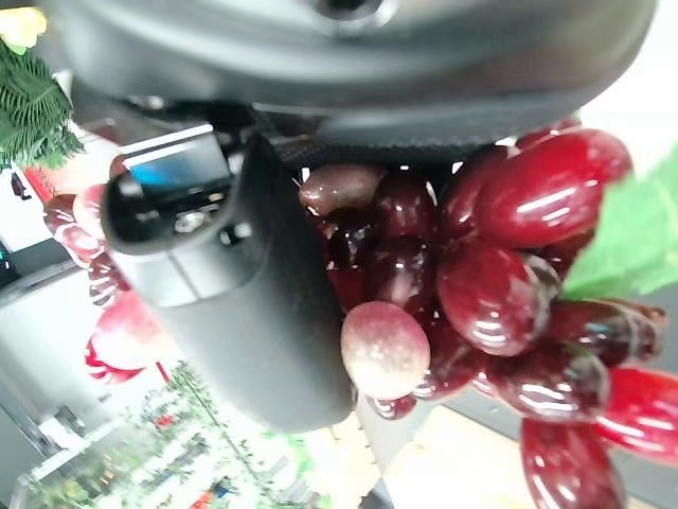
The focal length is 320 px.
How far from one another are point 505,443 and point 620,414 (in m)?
0.45

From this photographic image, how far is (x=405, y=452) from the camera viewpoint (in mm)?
505

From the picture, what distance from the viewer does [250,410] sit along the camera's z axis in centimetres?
7.7

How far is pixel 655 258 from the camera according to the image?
0.09m

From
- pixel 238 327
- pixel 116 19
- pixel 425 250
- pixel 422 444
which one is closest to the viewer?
pixel 116 19

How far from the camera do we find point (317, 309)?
0.07 m

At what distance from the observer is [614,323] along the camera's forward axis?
3.62 inches

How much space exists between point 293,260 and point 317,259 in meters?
0.01

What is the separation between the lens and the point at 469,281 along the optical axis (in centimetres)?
7.7

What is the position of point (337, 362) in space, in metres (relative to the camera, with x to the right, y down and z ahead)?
(-0.001, 0.024, 0.078)

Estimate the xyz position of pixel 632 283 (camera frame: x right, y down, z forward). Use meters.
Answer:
(0.082, 0.005, 0.089)

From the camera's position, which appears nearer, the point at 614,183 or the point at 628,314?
the point at 614,183

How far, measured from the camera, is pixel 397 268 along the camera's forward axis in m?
0.09

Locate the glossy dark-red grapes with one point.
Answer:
[498,286]

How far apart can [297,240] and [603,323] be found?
0.09 m

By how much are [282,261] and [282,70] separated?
31mm

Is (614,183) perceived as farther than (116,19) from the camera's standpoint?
Yes

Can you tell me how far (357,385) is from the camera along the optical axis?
0.08 m
